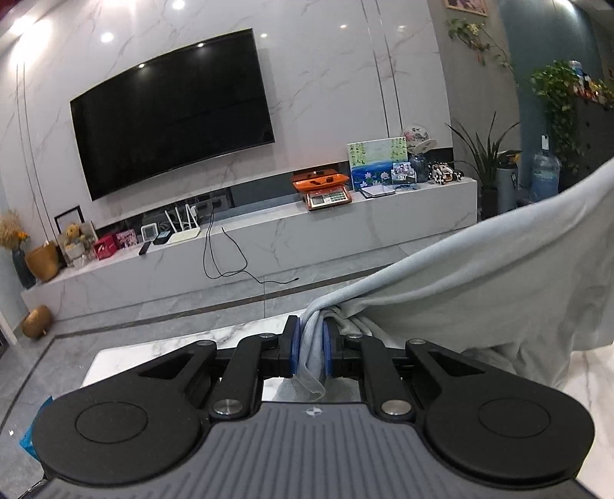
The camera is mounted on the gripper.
**What is the depth value of the surface at [104, 308] in m?**
1.47 m

**What is the depth value of the surface at [146, 117] in m?**
1.25 m

**How far is the surface at [355, 241] from me, looking through this camera in m?**
1.55 m

**distance from camera to the surface at [392, 240] in m?**
1.58 m

**Need depth of the surface at [236, 293] from the camera. Answer in m.**
1.45 m

**Can you tell if the surface at [386, 23] is more than 2 m away from the camera?**
nope

**The surface at [471, 187] is less than 0.96 m from camera, true?**
nope

